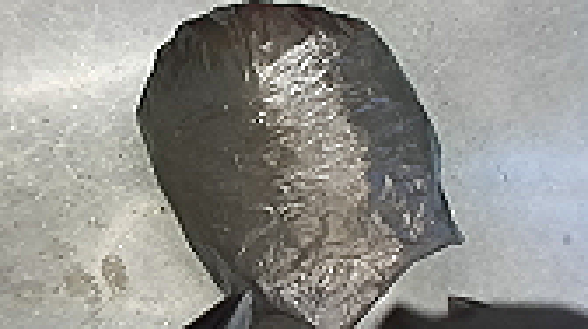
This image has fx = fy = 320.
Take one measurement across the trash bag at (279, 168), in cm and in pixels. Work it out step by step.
True size ≈ 25.5 cm
Opposite edges: (178, 219), (413, 102)
Size in pixels = √((413 - 178)² + (219 - 102)²) = 263 px
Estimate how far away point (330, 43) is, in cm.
27.6
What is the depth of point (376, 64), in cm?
29.6
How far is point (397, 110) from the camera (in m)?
0.301
